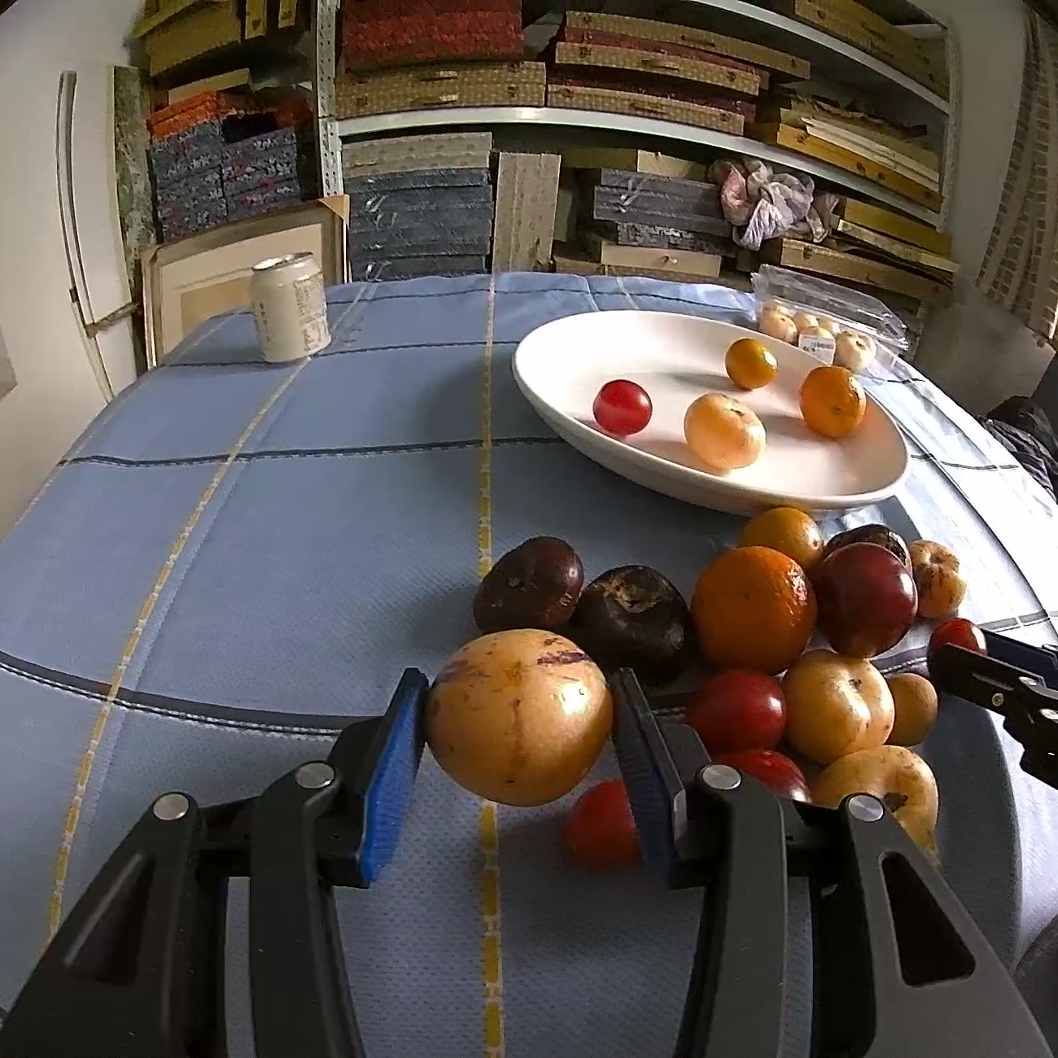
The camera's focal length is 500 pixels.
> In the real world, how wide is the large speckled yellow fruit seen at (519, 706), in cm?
4 cm
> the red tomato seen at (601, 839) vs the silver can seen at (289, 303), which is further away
The silver can
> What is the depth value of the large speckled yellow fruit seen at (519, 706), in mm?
101 mm
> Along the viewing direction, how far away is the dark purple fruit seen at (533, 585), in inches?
7 in
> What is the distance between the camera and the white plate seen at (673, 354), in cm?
36 cm
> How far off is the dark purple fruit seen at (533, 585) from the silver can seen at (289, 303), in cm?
33 cm
